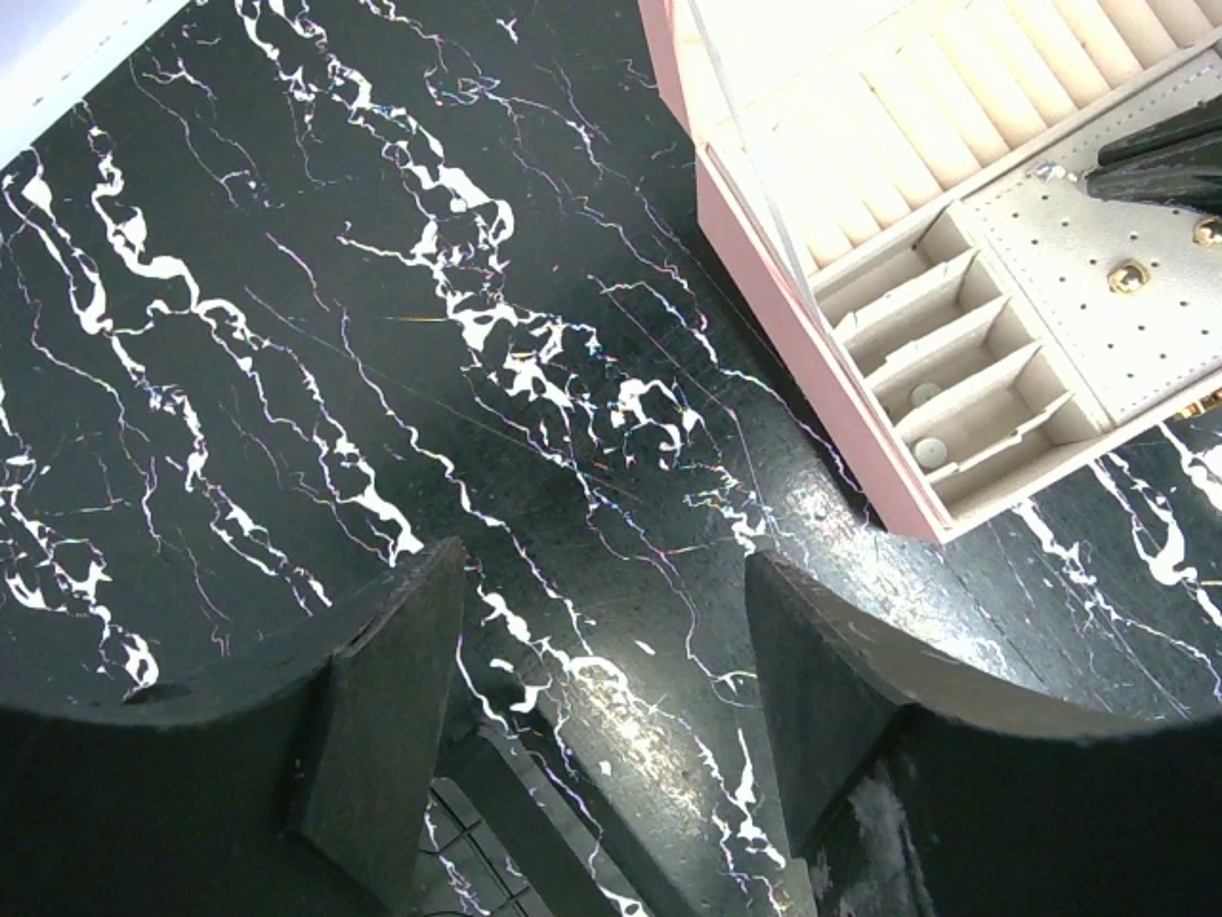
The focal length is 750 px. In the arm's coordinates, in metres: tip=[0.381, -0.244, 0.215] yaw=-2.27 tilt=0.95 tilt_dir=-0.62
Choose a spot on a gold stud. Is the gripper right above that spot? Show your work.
Gold stud: pixel (1131, 277)
Where the gripper would land: (655, 541)
Error right in the image ≈ 0.169 m
Error up in the image ≈ 0.095 m
Image right, in the arm's axes = (cos(yaw), sin(yaw)) = (cos(-2.27), sin(-2.27)) = (-0.644, -0.765)
Image up, in the arm's axes = (-sin(yaw), cos(yaw)) = (0.765, -0.644)
Move = error right * image right + error up * image up = 0.169 * (-0.644, -0.765) + 0.095 * (0.765, -0.644) = (-0.036, -0.190) m
Target = tip + move = (0.381, -0.244) + (-0.036, -0.190) = (0.345, -0.434) m
Distance to move = sqrt((-0.036)^2 + (-0.190)^2) = 0.193 m
Lined up (within 0.02 m)? 0.193 >= 0.02, so no
